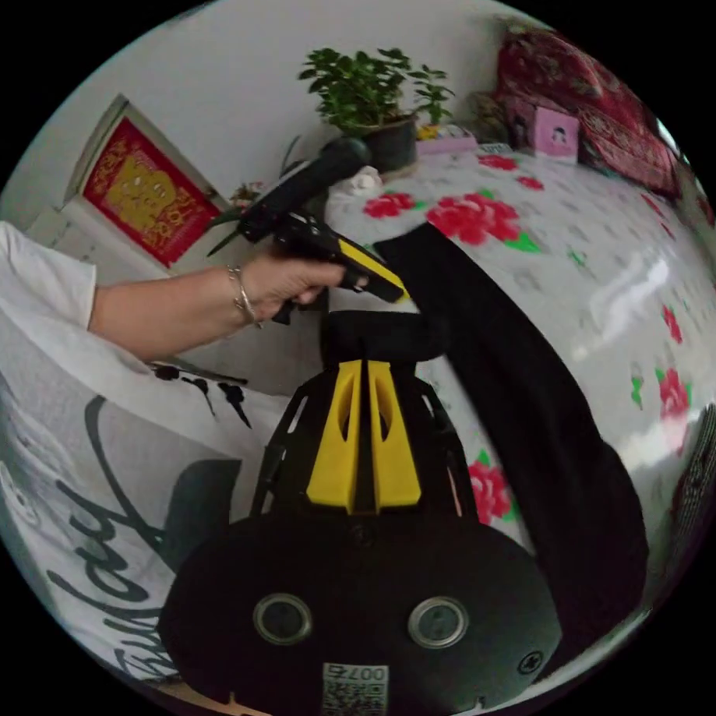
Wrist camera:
Q: camera to the point at x=525, y=415 distance pls
(in centimetres)
A: 22.1
Q: As seen in the photo, which lies farther from the camera: the black pants near x=525, y=392 or the point at x=499, y=271? If it isn't there, say "none".
A: point at x=499, y=271
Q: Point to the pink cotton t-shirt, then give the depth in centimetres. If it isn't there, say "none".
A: none
